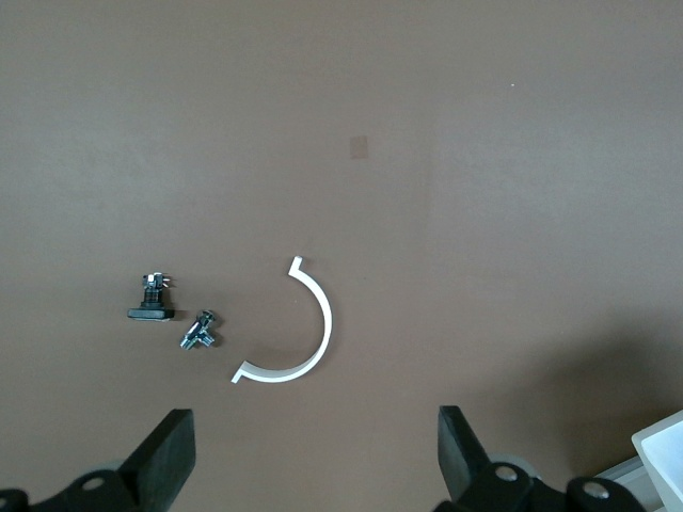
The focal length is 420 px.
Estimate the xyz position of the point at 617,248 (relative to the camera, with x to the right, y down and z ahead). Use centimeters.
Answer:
(36.7, -1.7, 55.2)

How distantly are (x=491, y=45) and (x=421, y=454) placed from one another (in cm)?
56.6

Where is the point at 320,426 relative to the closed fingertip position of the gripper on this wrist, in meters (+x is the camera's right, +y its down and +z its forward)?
(-0.024, 0.174, 0.425)

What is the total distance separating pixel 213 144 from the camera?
555 mm

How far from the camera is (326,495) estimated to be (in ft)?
1.97

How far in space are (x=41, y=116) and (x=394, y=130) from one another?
1.575 feet

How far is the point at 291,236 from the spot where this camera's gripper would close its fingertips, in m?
0.42

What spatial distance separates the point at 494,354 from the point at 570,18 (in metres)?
0.45

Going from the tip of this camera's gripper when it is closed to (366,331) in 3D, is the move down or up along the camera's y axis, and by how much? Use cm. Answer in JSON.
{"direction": "down", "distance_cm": 3.5}

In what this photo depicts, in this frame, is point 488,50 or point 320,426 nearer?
point 488,50

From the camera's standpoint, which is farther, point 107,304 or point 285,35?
point 107,304

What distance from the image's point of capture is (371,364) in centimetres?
57.8

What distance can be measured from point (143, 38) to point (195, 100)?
0.347 feet

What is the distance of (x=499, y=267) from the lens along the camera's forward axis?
55.9 centimetres

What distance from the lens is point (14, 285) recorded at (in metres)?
0.58

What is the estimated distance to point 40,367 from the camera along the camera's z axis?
0.59m

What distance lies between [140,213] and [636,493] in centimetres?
77.5

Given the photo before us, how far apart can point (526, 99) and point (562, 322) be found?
11.94 inches

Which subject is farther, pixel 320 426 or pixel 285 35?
pixel 320 426

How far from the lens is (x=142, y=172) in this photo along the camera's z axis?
1.843 feet

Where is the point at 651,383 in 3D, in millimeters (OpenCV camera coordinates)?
(424, 170, 566)

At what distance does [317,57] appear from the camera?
1.771ft

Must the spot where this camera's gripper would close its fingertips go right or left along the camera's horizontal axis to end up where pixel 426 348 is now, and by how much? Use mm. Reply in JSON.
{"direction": "right", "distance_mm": 123}

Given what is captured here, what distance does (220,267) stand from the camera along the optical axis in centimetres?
57.1

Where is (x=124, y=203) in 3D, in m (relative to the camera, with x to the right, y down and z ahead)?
(-0.304, -0.079, 0.567)
